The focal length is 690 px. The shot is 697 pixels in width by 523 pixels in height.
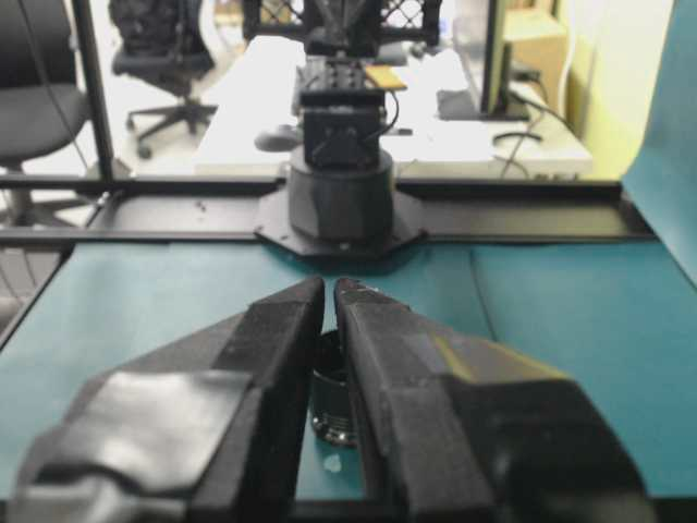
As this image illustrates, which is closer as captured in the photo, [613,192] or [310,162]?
[310,162]

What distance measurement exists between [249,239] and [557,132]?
2.517ft

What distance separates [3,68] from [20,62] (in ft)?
0.20

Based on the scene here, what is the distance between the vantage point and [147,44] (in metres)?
2.75

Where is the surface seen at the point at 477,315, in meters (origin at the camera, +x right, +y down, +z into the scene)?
(0.120, 0.023, 0.716)

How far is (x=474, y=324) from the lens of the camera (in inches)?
27.53

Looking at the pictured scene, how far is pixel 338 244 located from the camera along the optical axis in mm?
807

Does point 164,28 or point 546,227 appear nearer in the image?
point 546,227

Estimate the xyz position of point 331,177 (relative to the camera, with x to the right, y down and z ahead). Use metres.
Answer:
(-0.034, -0.128, 0.752)

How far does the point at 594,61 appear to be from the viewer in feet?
6.69

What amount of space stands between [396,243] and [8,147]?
1.57 meters

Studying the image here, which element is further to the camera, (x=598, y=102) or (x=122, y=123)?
(x=122, y=123)

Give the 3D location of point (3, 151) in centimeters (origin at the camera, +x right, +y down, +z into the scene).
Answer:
(-101.8, -40.3, 191.6)

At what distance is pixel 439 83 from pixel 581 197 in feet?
2.63

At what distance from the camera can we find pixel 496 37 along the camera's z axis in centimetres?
122.3

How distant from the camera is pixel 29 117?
2.15 m

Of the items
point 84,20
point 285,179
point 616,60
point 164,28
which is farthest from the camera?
point 164,28

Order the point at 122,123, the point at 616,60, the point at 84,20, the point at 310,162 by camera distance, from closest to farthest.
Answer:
the point at 310,162 → the point at 84,20 → the point at 616,60 → the point at 122,123

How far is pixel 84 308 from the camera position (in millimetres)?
715

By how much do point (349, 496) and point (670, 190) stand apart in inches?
25.06

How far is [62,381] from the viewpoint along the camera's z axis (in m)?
0.60

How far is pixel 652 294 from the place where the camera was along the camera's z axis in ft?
2.50

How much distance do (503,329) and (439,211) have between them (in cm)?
31.0
